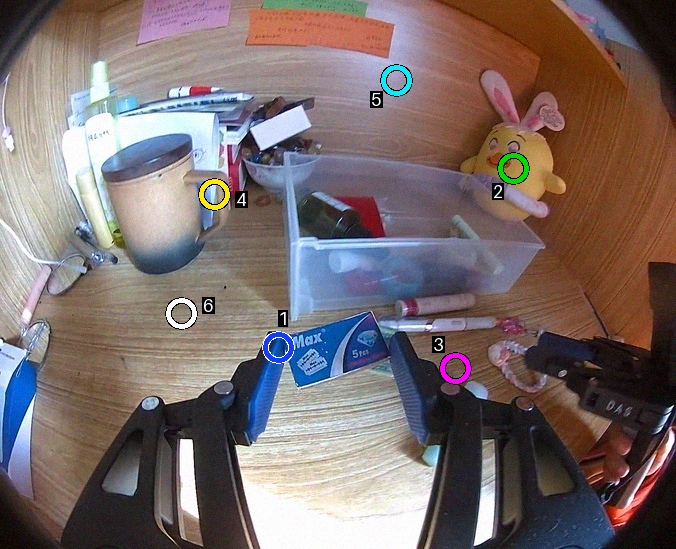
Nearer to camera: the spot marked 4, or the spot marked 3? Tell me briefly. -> The spot marked 3 is nearer.
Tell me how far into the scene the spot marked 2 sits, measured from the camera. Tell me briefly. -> The depth is 31.4 centimeters.
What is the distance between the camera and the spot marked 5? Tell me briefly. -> Somewhere near 31.6 centimeters.
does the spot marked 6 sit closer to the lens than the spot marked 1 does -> no
